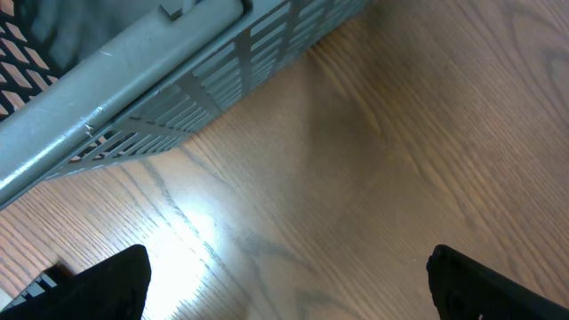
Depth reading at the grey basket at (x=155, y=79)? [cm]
11.2 centimetres
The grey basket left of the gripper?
yes
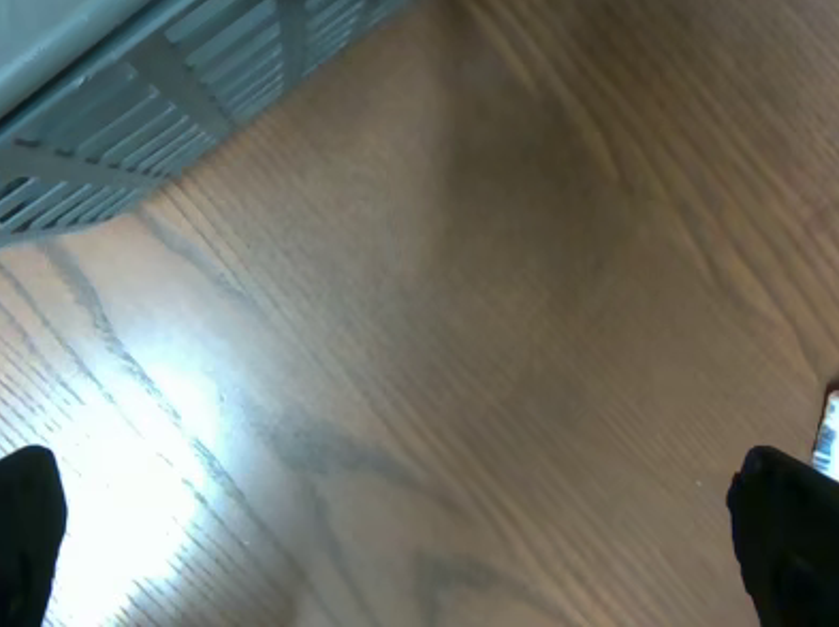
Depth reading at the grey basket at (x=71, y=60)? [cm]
11.6 centimetres
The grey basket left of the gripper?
yes
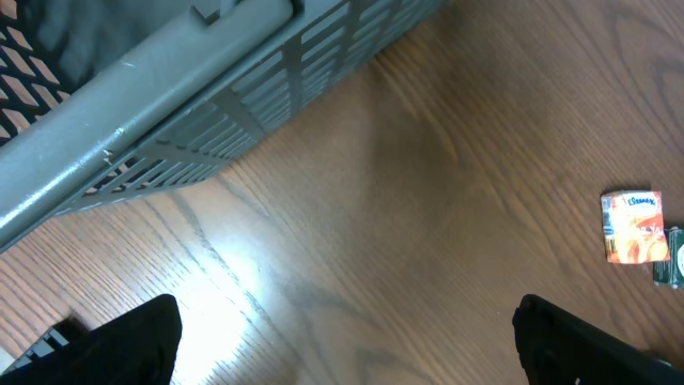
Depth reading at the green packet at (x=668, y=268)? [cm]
37.0 centimetres
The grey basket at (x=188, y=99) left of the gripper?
yes
